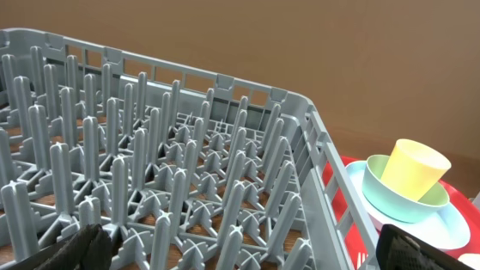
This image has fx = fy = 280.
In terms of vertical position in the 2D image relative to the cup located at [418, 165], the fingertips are further down.
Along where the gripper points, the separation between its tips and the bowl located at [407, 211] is 226 mm.
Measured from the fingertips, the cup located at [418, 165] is 372 mm away.
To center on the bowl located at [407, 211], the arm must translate right.
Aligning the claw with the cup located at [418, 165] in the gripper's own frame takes 239 mm to the right and 126 mm down.
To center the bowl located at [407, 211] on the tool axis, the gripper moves 222 mm to the right and 181 mm down.
